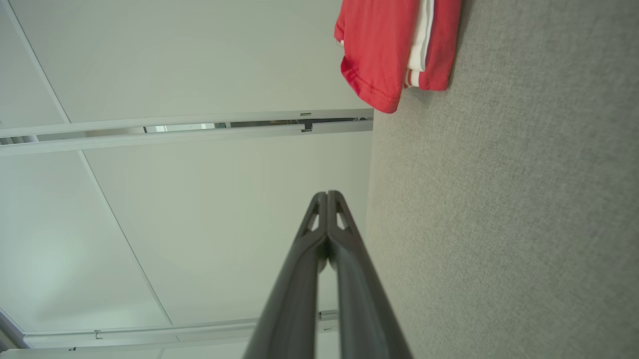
For the spot at (230, 108) versus the garment at (394, 45), the deeper object is the spot at (230, 108).
For the spot at (187, 88) versus the spot at (568, 175), the deeper object is the spot at (187, 88).
For the spot at (319, 46) versus the spot at (313, 181), the deeper object is the spot at (313, 181).
Along the camera's viewing axis, the spot at (202, 87) is 29.7 inches out.
The spot at (125, 49) has a depth from the camera of 26.9 inches.
The 3D distance between the spot at (125, 49) and the garment at (394, 45) comes to 32.2 inches.
